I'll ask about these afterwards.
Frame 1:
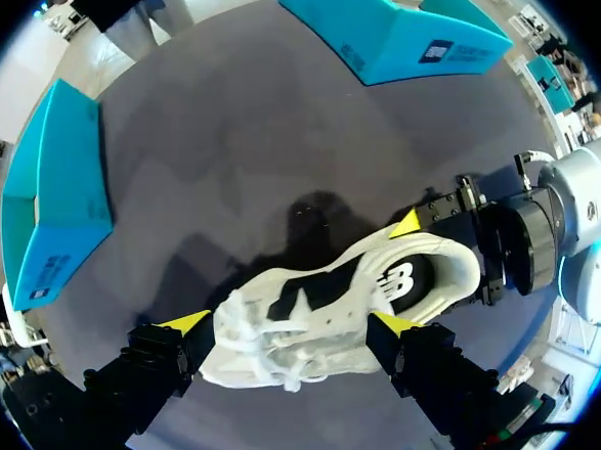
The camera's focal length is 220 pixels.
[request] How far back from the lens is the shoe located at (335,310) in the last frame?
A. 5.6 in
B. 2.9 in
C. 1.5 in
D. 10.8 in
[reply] A. 5.6 in
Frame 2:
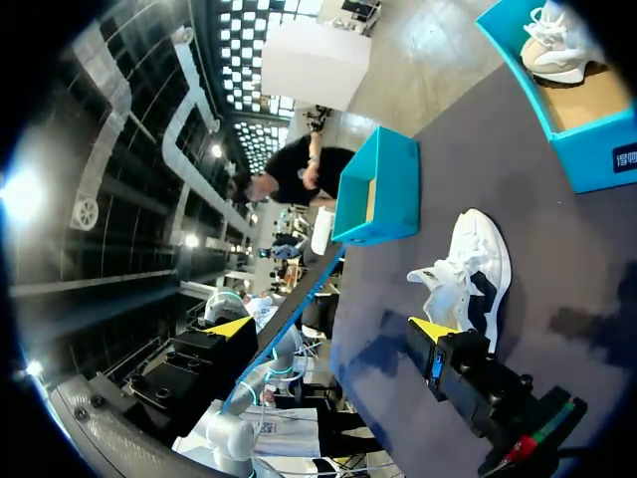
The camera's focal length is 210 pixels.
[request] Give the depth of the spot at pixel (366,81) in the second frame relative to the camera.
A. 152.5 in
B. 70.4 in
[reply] A. 152.5 in
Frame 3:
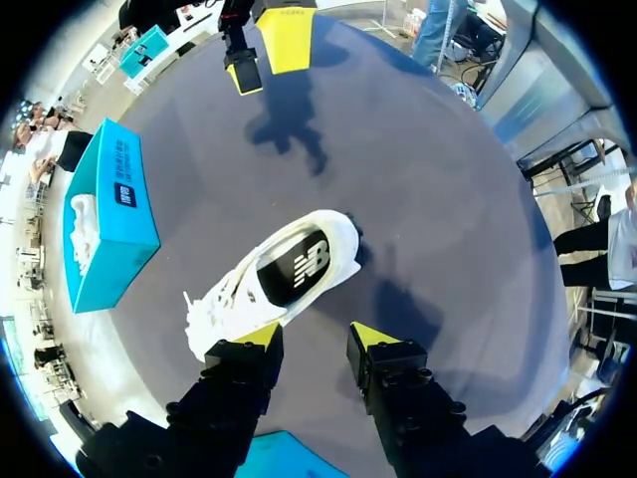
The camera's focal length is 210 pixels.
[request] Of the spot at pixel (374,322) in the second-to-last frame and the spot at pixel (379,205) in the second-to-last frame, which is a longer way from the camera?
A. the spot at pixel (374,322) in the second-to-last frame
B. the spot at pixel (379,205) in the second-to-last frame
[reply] A. the spot at pixel (374,322) in the second-to-last frame
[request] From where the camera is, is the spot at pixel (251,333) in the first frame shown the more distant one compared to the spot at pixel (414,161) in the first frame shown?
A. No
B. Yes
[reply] A. No
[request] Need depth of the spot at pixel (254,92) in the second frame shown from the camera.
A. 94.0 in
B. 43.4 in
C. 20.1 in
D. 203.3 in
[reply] D. 203.3 in
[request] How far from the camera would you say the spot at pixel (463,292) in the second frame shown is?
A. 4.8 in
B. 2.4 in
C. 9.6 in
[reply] C. 9.6 in
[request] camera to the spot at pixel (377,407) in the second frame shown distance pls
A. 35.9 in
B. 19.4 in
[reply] B. 19.4 in
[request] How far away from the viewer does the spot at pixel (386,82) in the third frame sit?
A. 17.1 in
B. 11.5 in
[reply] B. 11.5 in
